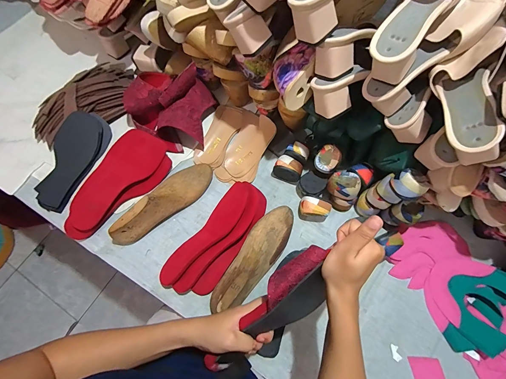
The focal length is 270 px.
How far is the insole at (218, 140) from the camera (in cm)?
63.6
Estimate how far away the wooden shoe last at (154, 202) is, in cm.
55.3
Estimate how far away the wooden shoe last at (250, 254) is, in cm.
51.6
